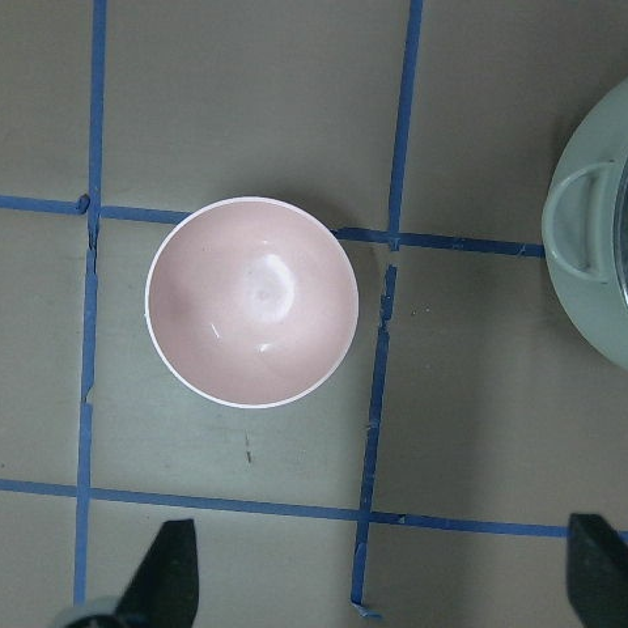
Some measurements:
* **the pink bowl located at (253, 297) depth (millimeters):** 480
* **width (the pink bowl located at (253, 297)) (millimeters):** 147
